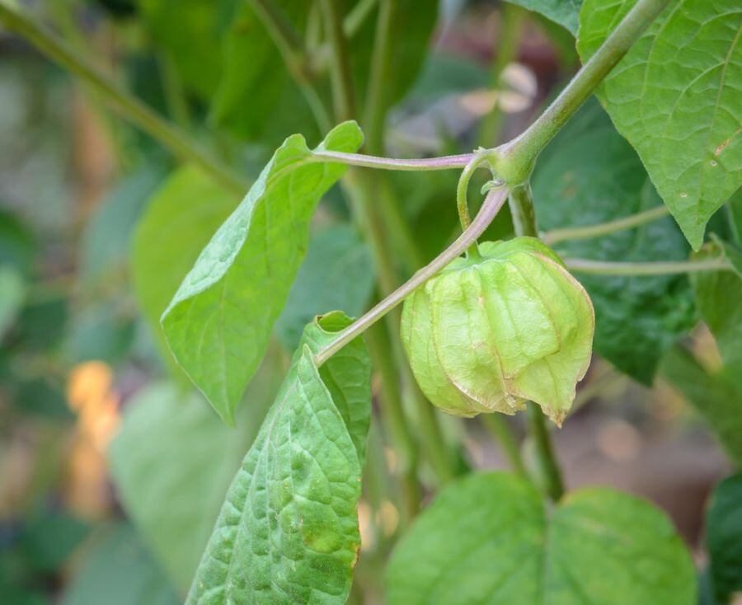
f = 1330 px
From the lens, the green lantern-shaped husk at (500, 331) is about 21 centimeters away.
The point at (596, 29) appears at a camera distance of 22 centimeters.
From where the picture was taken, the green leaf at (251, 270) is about 24 centimeters away.
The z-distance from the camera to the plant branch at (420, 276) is 21 centimeters.
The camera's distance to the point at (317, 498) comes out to 21 centimeters.
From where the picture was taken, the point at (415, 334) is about 22 centimeters away.
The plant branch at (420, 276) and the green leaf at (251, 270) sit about 4 centimeters from each other.
